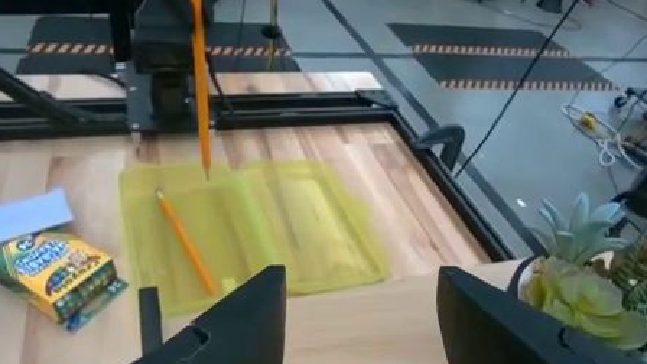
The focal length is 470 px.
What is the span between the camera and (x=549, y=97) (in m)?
3.044

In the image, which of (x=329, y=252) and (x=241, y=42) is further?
(x=241, y=42)

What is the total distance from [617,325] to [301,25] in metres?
3.291

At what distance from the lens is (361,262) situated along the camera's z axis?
563 millimetres

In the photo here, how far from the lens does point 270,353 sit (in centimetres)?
8.5

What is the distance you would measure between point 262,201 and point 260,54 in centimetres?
231.3

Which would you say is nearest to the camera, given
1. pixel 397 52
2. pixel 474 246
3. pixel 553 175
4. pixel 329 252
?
pixel 329 252

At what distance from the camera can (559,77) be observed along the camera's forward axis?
3323 millimetres

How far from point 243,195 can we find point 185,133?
16.6 centimetres

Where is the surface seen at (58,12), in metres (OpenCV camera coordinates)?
(-0.539, -0.345, 0.960)

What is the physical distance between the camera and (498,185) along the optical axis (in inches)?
86.25

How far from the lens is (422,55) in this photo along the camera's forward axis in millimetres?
3241

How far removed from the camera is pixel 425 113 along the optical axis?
2.604 meters

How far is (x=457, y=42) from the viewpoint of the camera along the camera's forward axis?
3534mm

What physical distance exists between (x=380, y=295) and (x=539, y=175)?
221.9cm

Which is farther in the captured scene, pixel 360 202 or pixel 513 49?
pixel 513 49

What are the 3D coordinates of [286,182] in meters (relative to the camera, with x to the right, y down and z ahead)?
(-0.051, 0.002, 0.654)
